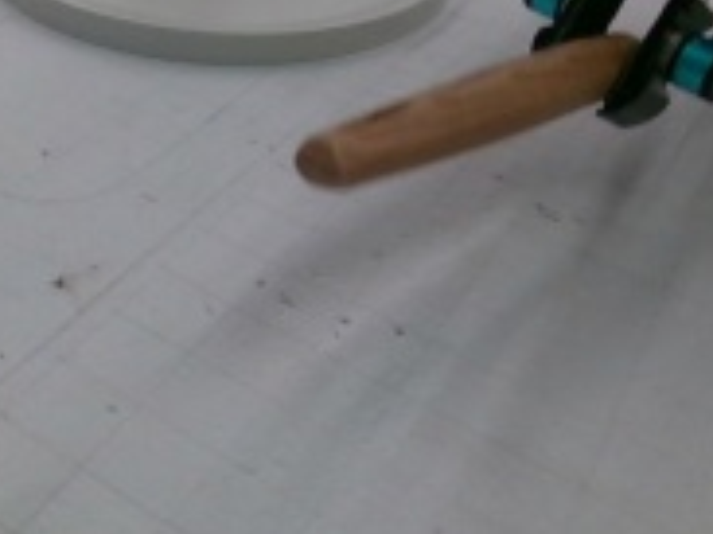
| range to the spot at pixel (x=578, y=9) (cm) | 25.4 |
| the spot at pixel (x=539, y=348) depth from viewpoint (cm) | 22.7 |
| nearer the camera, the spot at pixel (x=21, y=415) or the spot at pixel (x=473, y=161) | spot at pixel (x=21, y=415) |
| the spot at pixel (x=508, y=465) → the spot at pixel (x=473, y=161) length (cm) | 12.1 |
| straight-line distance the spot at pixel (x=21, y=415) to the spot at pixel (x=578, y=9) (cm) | 19.1 |
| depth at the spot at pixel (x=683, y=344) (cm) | 23.6 |
